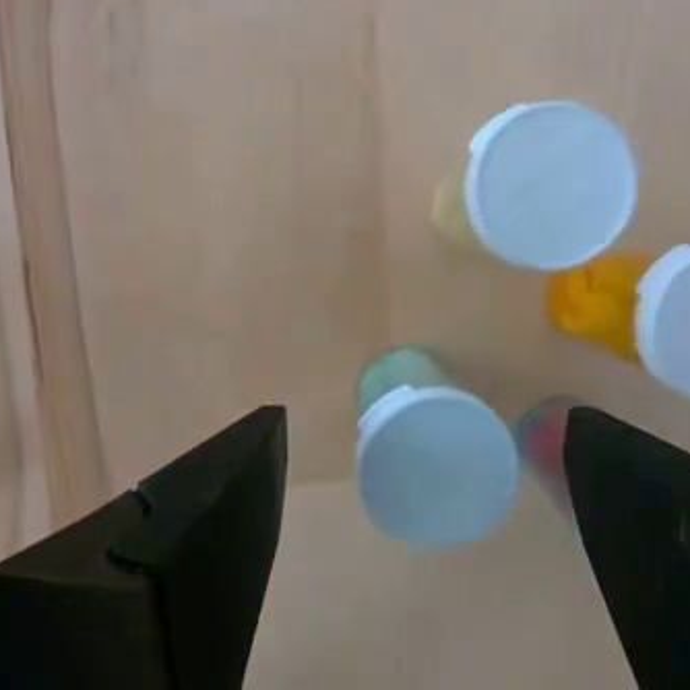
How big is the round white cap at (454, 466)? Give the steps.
Actual size ≈ 2.8 cm
Edges: (358, 466), (519, 466)
Apparent size = 519 - 358 = 161 px
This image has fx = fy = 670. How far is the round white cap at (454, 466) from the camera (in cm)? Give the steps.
Distance from the camera = focal length · actual size / apparent size = 670 · 2.8 / 161 = 11.7 cm
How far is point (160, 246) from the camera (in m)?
0.17
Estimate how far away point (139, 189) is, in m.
0.17
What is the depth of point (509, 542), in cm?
18.5
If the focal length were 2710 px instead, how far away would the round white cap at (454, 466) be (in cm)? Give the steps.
Distance from the camera = focal length · actual size / apparent size = 2710 · 2.8 / 161 = 47.1 cm
